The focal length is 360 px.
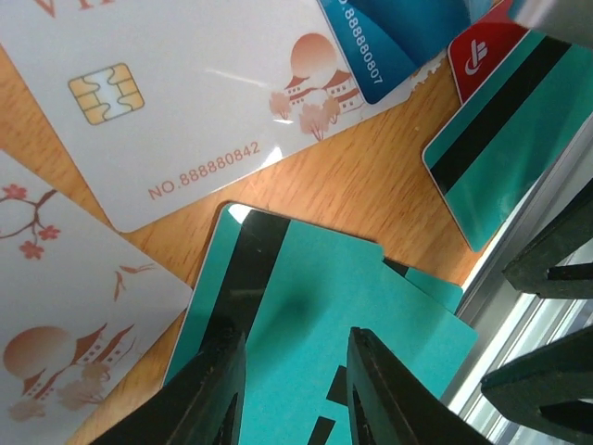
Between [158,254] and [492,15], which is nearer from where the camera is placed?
[158,254]

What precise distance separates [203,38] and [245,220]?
0.04m

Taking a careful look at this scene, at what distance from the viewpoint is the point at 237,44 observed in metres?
0.08

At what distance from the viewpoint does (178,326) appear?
90 mm

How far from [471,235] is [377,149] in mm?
58

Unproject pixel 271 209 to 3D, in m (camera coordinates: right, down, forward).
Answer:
(-0.006, -0.003, 0.093)

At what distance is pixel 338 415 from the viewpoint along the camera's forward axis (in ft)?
0.41

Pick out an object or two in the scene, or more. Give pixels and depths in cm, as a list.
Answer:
- teal card [316,278]: 10.6 cm

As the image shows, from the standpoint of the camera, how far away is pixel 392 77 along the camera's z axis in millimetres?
98

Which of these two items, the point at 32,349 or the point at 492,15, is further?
the point at 492,15

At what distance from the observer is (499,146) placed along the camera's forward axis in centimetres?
12.7

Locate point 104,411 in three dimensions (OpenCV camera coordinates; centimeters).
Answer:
(-4.6, 4.6, 8.7)

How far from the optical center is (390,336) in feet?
0.42

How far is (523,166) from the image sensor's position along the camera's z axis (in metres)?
0.14

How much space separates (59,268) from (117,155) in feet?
0.09

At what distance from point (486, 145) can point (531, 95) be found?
0.085ft

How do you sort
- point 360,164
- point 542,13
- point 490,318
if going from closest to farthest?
point 542,13
point 360,164
point 490,318

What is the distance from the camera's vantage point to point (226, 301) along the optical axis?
0.09 m
